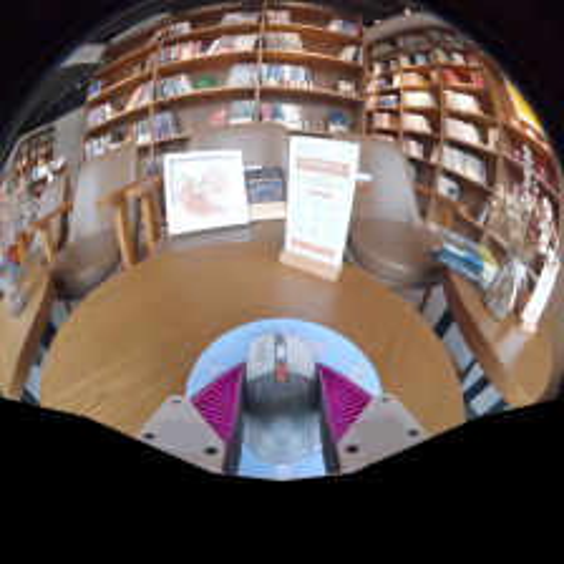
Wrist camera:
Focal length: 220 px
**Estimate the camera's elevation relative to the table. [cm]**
Approx. 21.0 cm

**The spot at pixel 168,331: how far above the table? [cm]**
Approx. 0.0 cm

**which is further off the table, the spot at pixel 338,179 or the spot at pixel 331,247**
The spot at pixel 338,179

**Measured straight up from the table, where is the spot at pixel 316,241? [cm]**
Approx. 5.3 cm

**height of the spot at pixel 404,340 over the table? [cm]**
Approx. 0.0 cm

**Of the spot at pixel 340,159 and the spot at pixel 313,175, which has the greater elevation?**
The spot at pixel 340,159

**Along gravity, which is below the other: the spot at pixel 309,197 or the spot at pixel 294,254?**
The spot at pixel 294,254

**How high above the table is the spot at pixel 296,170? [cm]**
Approx. 16.1 cm

